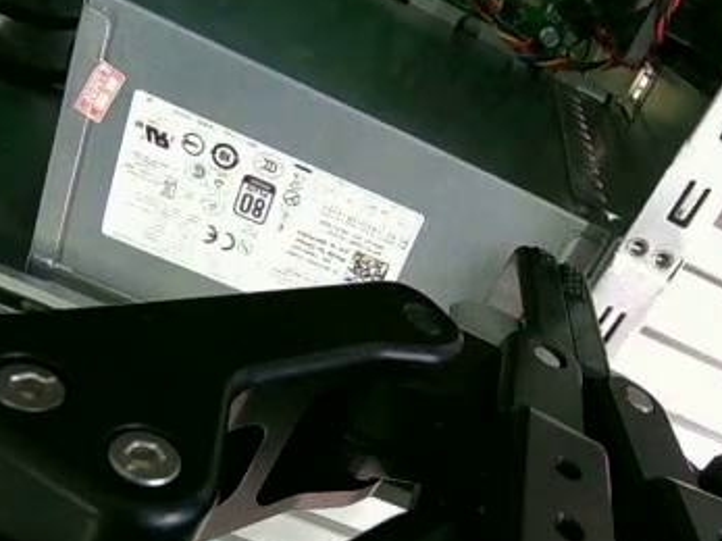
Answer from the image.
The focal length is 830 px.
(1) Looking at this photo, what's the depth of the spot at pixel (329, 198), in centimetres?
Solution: That's 21.8 cm.
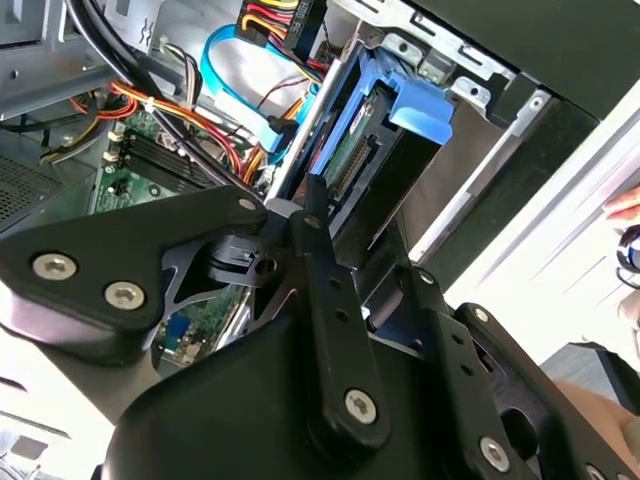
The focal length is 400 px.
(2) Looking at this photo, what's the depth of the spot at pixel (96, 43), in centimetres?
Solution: That's 21.3 cm.
